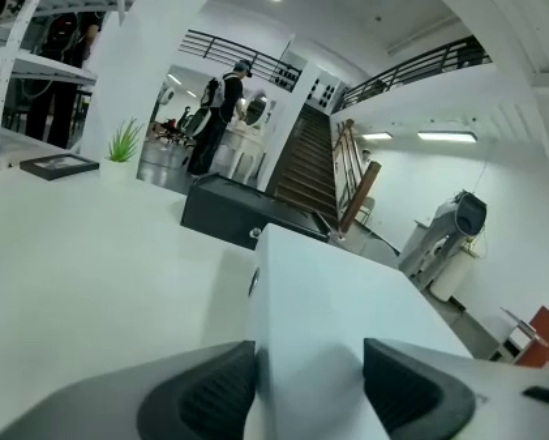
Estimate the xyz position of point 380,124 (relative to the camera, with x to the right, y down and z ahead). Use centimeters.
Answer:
(252.9, -246.7, 429.1)

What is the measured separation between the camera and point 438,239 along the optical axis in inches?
59.52

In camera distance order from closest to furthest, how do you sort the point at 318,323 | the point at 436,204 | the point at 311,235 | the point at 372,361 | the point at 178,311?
the point at 372,361 < the point at 318,323 < the point at 178,311 < the point at 311,235 < the point at 436,204

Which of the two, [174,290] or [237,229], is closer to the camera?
[174,290]

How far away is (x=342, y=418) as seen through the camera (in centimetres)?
5.7

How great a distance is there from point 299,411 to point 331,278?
0.091 m

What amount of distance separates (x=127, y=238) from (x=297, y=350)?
0.929 feet

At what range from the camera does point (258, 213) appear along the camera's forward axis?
33.5 cm

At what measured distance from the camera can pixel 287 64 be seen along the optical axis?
18.825 ft

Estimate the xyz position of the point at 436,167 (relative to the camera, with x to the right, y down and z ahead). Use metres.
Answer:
(3.016, -1.104, 2.975)

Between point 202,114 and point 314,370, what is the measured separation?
3130 millimetres

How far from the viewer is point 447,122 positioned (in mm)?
2532

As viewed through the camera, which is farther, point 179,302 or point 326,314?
point 179,302

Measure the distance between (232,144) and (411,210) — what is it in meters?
3.437

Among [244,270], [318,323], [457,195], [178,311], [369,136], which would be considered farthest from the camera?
[369,136]

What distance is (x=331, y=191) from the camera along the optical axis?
13.307 feet

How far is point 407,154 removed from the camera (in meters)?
3.823

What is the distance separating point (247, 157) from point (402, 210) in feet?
10.440

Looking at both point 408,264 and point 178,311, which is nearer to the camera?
point 178,311

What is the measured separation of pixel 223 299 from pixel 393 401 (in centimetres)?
20.7

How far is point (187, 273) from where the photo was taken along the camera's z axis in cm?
24.3

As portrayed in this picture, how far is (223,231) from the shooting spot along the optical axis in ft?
1.130

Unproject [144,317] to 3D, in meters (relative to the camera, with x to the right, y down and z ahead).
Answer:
(-0.126, 0.087, 0.160)
